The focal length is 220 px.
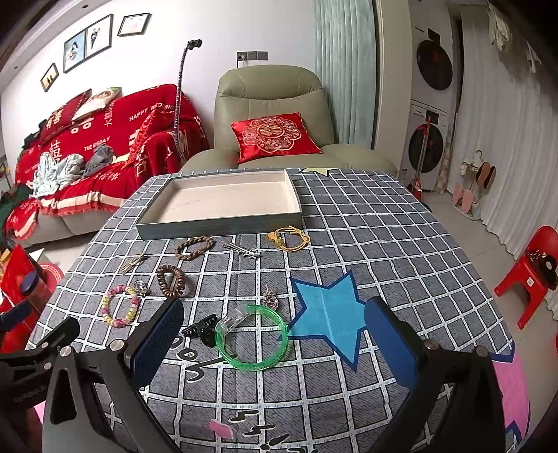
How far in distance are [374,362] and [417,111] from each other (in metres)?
1.922

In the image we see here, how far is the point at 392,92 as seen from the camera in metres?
0.936

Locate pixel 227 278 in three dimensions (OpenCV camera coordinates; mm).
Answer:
(-60, 53, 274)

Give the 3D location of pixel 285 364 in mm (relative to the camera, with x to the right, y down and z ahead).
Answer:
(12, 123, 184)

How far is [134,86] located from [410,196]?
2.151 m

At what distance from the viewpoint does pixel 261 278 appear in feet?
0.902

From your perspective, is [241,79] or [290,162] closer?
[290,162]

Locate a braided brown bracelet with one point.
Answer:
(193, 247)

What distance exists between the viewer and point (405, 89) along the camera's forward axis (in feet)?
3.010

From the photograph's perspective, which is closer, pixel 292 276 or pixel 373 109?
pixel 292 276

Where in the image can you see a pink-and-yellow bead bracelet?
[119, 310]

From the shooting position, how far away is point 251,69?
1.101 m

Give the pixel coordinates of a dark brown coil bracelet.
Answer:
(170,280)

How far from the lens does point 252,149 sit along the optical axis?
977mm

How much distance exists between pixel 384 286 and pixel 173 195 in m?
0.474

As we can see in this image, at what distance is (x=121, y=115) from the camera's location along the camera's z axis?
3.863 feet

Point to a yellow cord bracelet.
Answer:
(289, 238)

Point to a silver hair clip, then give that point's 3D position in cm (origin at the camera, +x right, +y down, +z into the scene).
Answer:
(242,250), at (-4.5, 1.8, 31.2)

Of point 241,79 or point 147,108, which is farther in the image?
point 147,108

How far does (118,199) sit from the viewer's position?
95.0 centimetres

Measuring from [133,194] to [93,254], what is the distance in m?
0.239

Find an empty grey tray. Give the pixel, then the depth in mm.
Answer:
(223, 225), 335 mm

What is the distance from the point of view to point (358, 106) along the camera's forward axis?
102.3 cm
